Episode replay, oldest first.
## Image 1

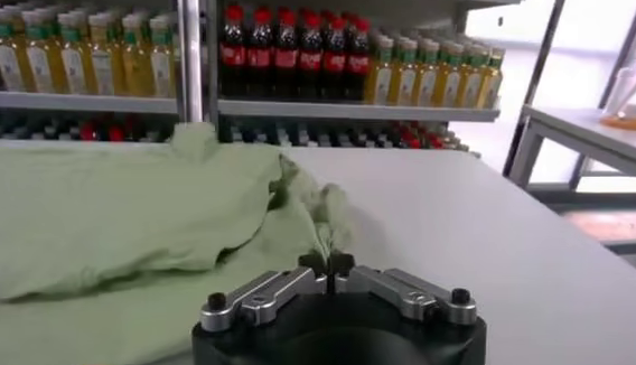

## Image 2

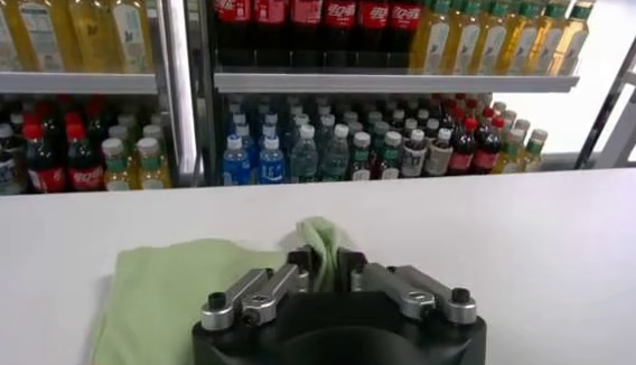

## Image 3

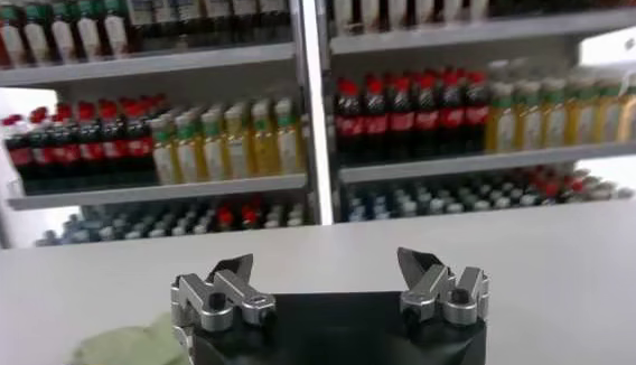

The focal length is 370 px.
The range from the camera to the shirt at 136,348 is 331mm.
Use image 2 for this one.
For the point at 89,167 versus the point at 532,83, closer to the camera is the point at 89,167.
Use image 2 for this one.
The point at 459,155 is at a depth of 790mm.
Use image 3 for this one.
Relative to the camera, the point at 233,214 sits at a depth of 1172mm.
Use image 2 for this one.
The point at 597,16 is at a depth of 1552mm.
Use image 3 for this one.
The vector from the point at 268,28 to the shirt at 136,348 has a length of 892mm.
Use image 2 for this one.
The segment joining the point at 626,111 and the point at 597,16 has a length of 1068mm.
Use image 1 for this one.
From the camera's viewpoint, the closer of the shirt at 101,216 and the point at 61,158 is the shirt at 101,216.
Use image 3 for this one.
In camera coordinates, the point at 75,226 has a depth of 1263mm.
